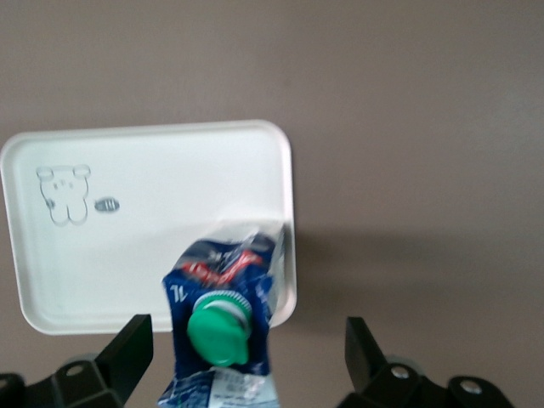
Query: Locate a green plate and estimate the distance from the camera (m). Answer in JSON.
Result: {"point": null, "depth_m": null}
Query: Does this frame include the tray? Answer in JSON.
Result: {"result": true}
